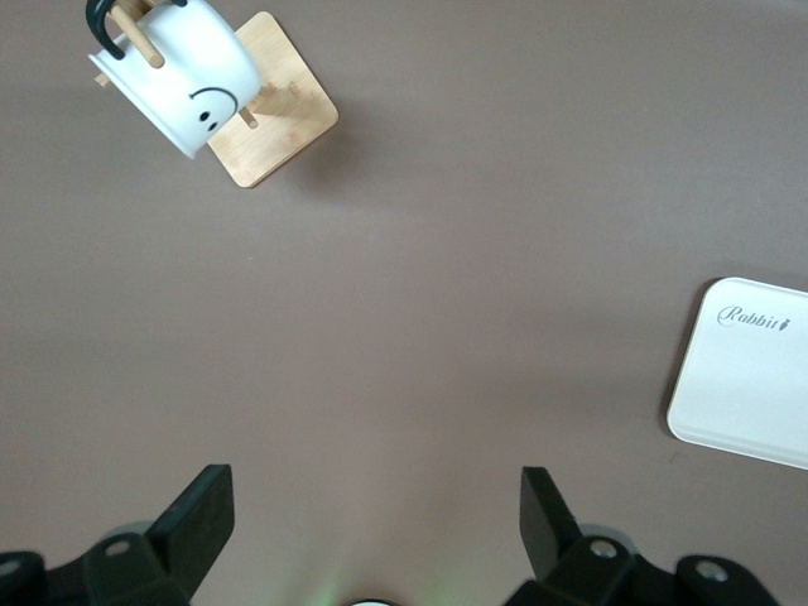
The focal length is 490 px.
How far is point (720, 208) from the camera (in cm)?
60.3
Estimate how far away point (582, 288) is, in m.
0.63
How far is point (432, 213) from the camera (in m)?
0.63
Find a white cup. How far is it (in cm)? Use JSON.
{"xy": [208, 78], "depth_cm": 35.1}
